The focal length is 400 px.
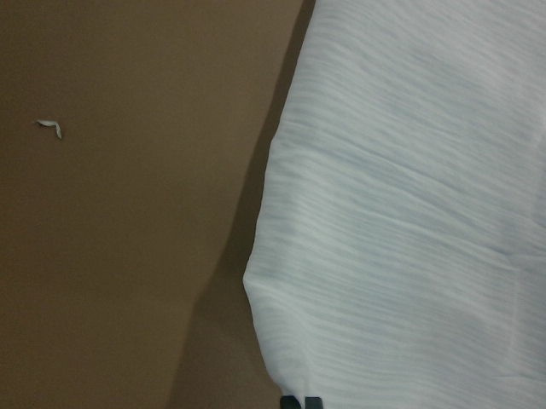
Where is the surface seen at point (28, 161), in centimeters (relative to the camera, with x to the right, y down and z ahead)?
(-11.9, -2.2, 19.2)

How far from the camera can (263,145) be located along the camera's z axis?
0.212 meters

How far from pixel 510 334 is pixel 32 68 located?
0.301m

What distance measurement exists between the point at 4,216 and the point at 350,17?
204 mm

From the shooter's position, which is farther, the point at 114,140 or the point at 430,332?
the point at 430,332

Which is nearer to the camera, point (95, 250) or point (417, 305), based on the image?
point (95, 250)

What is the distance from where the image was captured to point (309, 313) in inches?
8.15

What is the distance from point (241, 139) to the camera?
0.688ft

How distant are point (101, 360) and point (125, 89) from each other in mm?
136

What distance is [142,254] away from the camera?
201 mm

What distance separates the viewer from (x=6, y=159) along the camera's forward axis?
190 millimetres

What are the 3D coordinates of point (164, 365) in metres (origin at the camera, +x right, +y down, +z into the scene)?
(-0.056, 0.081, 0.203)

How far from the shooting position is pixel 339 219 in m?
0.212

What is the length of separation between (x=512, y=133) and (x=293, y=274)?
158mm

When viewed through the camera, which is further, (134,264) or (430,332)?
(430,332)

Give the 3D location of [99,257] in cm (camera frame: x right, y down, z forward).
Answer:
(-8.6, 2.5, 19.7)

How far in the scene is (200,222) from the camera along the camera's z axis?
0.206 m

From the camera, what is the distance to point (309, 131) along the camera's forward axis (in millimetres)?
207

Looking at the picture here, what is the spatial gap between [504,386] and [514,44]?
206 mm

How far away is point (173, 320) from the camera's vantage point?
0.668 feet

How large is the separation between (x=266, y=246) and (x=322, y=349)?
64 millimetres
